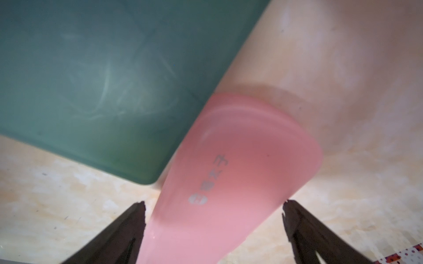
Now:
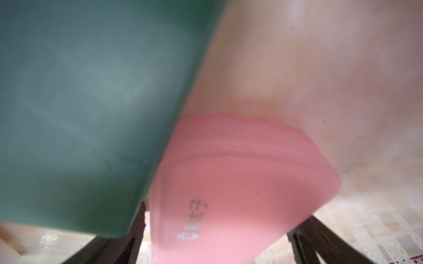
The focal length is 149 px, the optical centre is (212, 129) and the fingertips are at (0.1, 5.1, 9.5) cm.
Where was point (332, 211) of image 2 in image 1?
[306, 200]
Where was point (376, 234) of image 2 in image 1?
[341, 231]
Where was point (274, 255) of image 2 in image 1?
[251, 254]
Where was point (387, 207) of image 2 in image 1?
[346, 200]
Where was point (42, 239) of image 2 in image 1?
[15, 216]
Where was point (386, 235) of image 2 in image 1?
[347, 232]
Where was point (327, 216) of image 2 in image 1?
[305, 204]
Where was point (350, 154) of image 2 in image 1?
[319, 142]
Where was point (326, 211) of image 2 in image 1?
[301, 199]
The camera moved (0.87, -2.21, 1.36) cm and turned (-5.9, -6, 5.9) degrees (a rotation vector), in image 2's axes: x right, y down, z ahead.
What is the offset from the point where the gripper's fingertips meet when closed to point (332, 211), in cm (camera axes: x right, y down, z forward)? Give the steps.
Same point in image 1: (306, 200)
Lens distortion: small
Without the rotation = (306, 200) rotated by (5.9, 6, -5.9) degrees = (331, 176)
Shift in y = 176 - 211 = -35 px
Pixels from centre = 176 - 129 = 47 px
Depth = (focal length × move down - pixels from centre × move ahead) / shift = (149 × (-2.21) - 47 × 1.36) / (-35) = (-329.29 - 63.92) / (-35) = -393.21 / (-35) = 11.2 cm
Right of the camera ≈ 9.0 cm
Down from the camera ≈ 5.8 cm
From the fingertips = (right, down, depth) - fingertips = (9.0, 5.8, 11.2) - (0.1, 5.1, 9.5) = (8.9, 0.7, 1.7) cm
Between the fingers? no
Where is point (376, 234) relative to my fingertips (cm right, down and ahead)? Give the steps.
Same point in image 1: (341, 231)
Lens distortion: small
Without the rotation = (341, 231) rotated by (5.9, 6, -5.9) degrees = (372, 204)
Shift in y = 204 - 234 = -30 px
Pixels from centre = 204 - 129 = 75 px
Depth = (focal length × move down - pixels from centre × move ahead) / shift = (149 × (-2.21) - 75 × 1.36) / (-30) = (-329.29 - 102) / (-30) = -431.29 / (-30) = 14.4 cm
Right of the camera ≈ 15.9 cm
Down from the camera ≈ 9.6 cm
From the fingertips = (right, down, depth) - fingertips = (15.9, 9.6, 14.4) - (0.1, 5.1, 9.5) = (15.8, 4.5, 4.9) cm
Between the fingers? no
